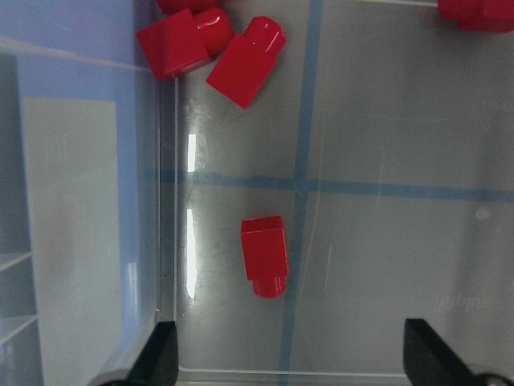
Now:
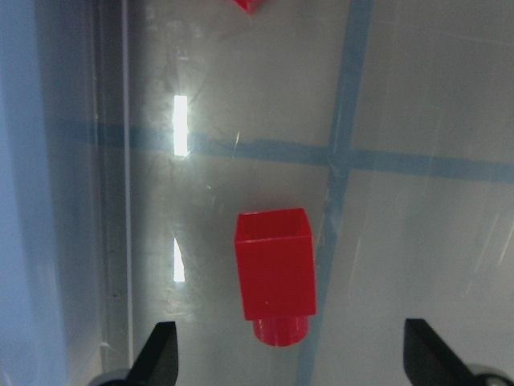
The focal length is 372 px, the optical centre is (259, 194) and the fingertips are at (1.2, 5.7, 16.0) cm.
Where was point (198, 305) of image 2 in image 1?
[218, 280]
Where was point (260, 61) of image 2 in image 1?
[251, 133]
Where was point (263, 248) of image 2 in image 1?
[256, 237]
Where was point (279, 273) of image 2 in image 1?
[266, 251]
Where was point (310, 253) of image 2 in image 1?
[282, 237]
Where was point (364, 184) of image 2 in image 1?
[316, 200]
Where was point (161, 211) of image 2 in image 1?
[195, 220]
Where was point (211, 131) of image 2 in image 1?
[225, 172]
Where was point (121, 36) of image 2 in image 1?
[173, 122]
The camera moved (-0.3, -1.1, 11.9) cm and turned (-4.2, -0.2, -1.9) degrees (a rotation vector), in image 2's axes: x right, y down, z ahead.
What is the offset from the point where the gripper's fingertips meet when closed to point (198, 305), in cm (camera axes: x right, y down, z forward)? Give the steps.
In image 1: (218, 280)
Lens distortion: small
With the camera's turn undone = (218, 280) rotated by (4.2, 0.2, 1.9) degrees = (218, 250)
Disparity in y = 250 - 305 = -55 px
Pixels from centre = 250 - 194 = 56 px
Depth = (focal length · move down - pixels from centre · move ahead) / disparity = (372 · (-1.1) - 56 · 11.9) / (-55) = (-409.2 - 666.4) / (-55) = -1075.6 / (-55) = 19.6 cm
Right of the camera = (x - centre x) · depth / focal length = (198 - 259) · 19.6 / 372 = -3.2 cm
Down from the camera = (y - centre y) · depth / focal length = (305 - 194) · 19.6 / 372 = 5.8 cm
Offset = (right, down, depth) - fingertips = (-3.2, 5.8, 19.6) - (1.2, 5.7, 16.0) = (-4.4, 0.1, 3.6) cm
Would closing now pinch that exact spot? no
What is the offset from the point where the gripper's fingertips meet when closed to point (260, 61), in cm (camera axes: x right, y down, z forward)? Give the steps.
In image 1: (251, 133)
Lens distortion: small
With the camera's turn undone = (251, 133) rotated by (4.2, 0.2, 1.9) degrees = (255, 104)
Disparity in y = 104 - 61 = 43 px
Pixels from centre = 104 - 194 = -90 px
Depth = (focal length · move down - pixels from centre · move ahead) / disparity = (372 · (-1.1) - (-90) · 11.9) / 43 = (-409.2 - (-1071)) / 43 = 661.8 / 43 = 15.4 cm
Right of the camera = (x - centre x) · depth / focal length = (260 - 259) · 15.4 / 372 = 0.0 cm
Down from the camera = (y - centre y) · depth / focal length = (61 - 194) · 15.4 / 372 = -5.5 cm
Offset = (right, down, depth) - fingertips = (0.0, -5.5, 15.4) - (1.2, 5.7, 16.0) = (-1.2, -11.2, -0.6) cm
Would closing now pinch that exact spot? no
